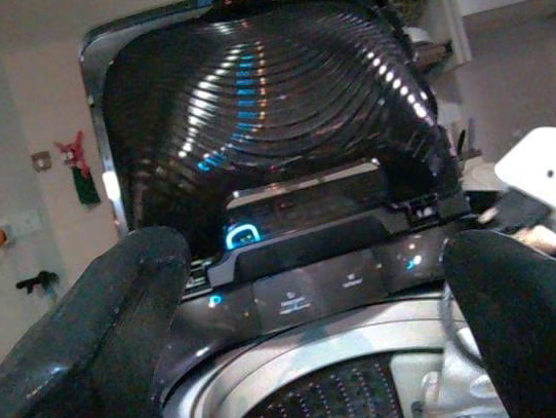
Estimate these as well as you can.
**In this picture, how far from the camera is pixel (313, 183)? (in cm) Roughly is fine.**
Around 60 cm

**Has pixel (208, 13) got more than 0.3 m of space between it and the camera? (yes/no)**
Yes

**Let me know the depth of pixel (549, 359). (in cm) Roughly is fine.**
Around 7 cm

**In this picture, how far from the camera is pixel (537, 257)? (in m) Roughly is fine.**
Around 0.08 m

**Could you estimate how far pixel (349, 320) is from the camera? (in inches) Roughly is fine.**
Around 27 in

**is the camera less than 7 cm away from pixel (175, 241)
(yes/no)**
No

